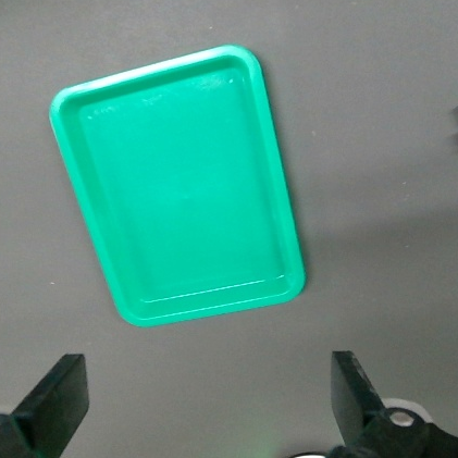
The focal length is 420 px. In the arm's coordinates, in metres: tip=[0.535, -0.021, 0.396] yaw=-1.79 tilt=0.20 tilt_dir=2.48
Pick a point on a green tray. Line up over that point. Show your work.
Green tray: at (166, 143)
Spot straight below the gripper: (255, 186)
Error right in the image ≈ -0.113 m
Error up in the image ≈ 0.058 m
Image right, in the arm's axes = (cos(yaw), sin(yaw)) = (cos(-1.79), sin(-1.79)) = (-0.217, -0.976)
Image up, in the arm's axes = (-sin(yaw), cos(yaw)) = (0.976, -0.217)
Move = error right × image right + error up × image up = -0.113 × (-0.217, -0.976) + 0.058 × (0.976, -0.217) = (0.081, 0.098) m
New position = tip + move = (0.535, -0.021) + (0.081, 0.098) = (0.616, 0.077) m
Length of the move = √(0.081² + 0.098²) = 0.127 m
Lined up to begin with (within 0.02 m)? 0.127 ≥ 0.02, so no
